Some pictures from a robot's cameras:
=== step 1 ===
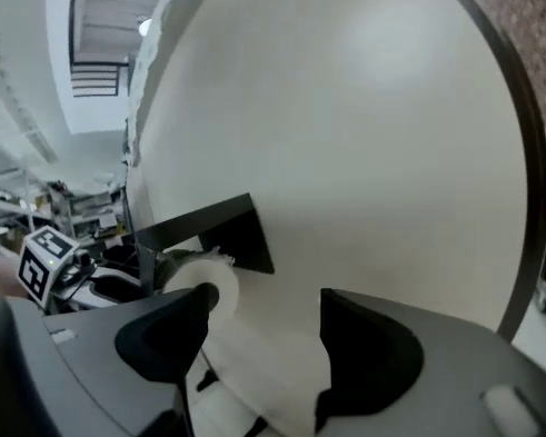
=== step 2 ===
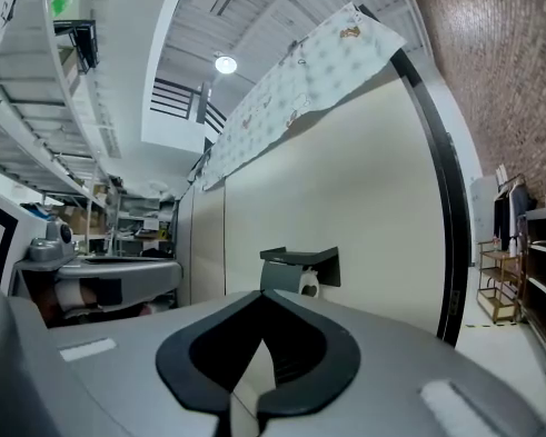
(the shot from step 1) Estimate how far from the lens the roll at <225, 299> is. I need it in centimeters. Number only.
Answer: 19.2
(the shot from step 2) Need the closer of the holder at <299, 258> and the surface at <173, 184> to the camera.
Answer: holder at <299, 258>
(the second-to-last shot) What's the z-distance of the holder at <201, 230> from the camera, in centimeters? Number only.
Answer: 13.8
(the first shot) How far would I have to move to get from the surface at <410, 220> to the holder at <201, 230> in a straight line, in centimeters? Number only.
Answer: 15.6
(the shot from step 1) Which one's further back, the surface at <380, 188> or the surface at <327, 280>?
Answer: surface at <327, 280>
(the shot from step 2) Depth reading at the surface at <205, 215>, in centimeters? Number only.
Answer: 122.8
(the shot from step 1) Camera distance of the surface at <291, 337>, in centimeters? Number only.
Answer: 19.9
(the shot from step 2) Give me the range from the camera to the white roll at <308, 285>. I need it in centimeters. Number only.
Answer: 37.1
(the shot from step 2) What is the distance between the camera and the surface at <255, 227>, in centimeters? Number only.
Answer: 65.3
